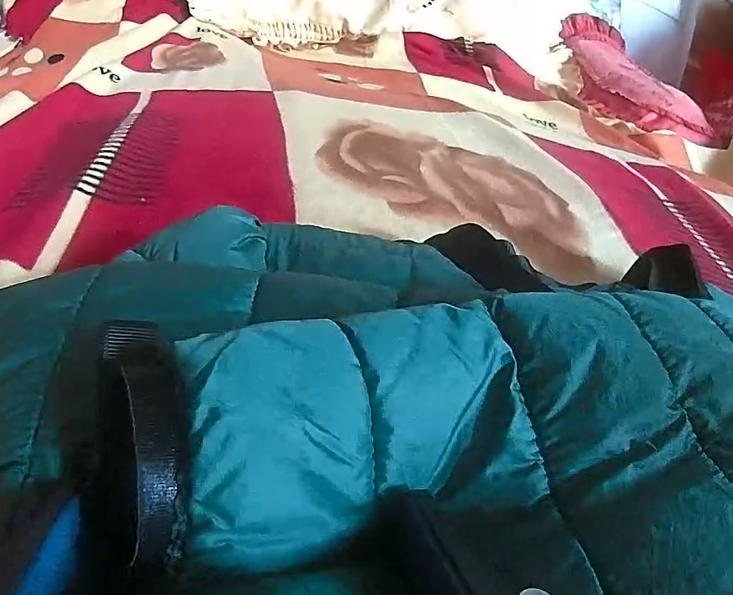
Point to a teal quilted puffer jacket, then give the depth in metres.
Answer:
(621,446), 0.112 metres

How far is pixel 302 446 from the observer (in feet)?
0.308

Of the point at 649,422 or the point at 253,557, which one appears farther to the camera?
the point at 649,422

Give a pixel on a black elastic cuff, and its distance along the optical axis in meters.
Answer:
(146, 446), 0.080 meters

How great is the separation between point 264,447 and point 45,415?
0.054m

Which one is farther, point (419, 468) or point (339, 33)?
point (339, 33)

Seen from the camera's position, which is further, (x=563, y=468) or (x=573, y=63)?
(x=573, y=63)

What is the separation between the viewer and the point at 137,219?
23.8 cm

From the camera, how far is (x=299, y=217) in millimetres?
266

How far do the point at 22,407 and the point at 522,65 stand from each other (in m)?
0.864

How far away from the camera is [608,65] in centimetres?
77.4

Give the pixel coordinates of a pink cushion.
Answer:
(639, 87)

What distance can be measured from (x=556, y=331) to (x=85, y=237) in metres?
0.207

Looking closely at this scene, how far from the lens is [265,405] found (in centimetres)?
9.4

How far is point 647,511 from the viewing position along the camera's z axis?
100 millimetres

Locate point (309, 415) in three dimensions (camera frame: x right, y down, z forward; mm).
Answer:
(-11, 23, 97)

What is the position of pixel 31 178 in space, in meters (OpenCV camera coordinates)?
(-0.200, -0.082, 0.265)

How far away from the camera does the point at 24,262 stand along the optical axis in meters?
0.195

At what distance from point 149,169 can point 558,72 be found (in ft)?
2.561

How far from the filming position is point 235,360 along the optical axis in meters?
0.096
